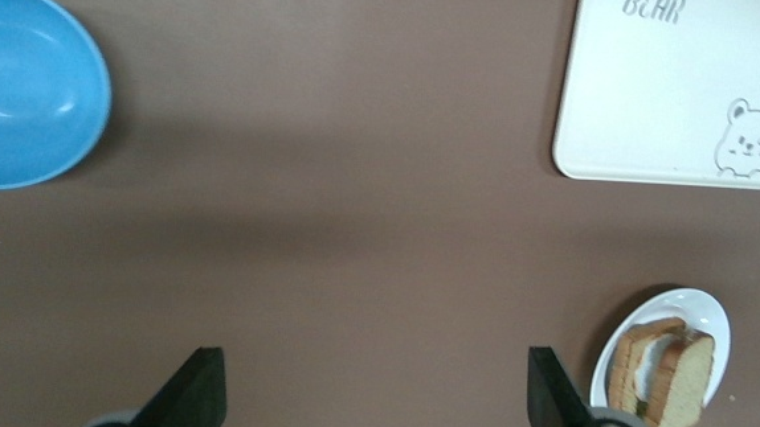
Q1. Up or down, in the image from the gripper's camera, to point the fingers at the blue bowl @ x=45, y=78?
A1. Head up to aim at the blue bowl @ x=45, y=78.

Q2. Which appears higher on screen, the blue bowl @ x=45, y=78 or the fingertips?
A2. In the photo, the blue bowl @ x=45, y=78 appears higher than the fingertips.

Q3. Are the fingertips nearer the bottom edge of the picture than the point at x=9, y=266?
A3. Yes.

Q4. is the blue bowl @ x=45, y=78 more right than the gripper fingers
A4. No.

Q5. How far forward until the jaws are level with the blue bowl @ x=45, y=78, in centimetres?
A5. 20 cm along the approach axis.

